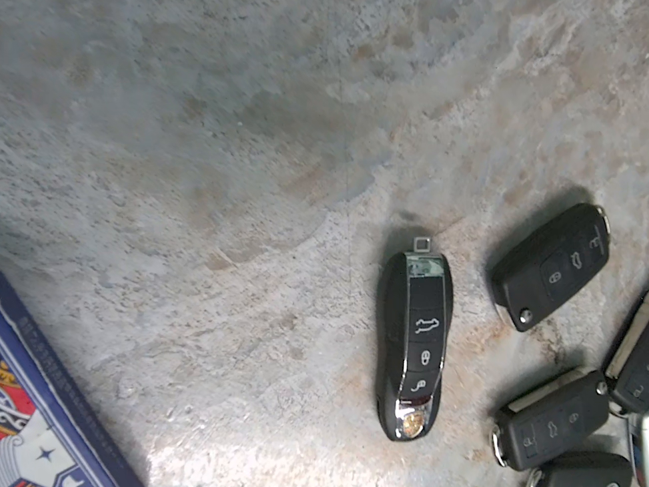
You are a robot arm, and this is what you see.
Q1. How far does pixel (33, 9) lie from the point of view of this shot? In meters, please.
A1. approx. 0.151 m

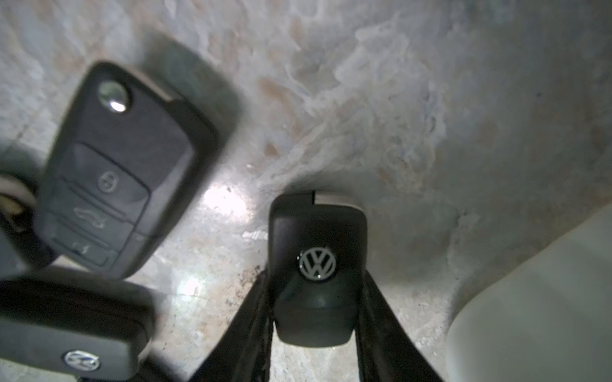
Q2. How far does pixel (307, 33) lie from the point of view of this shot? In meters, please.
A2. approx. 0.064 m

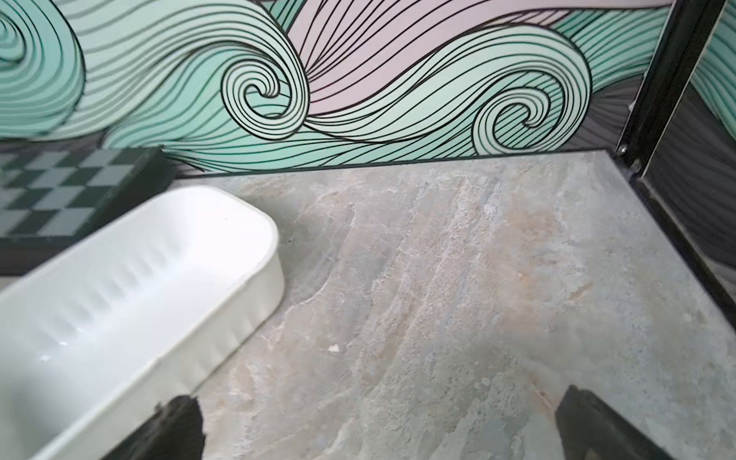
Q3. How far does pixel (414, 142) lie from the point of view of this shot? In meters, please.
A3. approx. 0.506 m

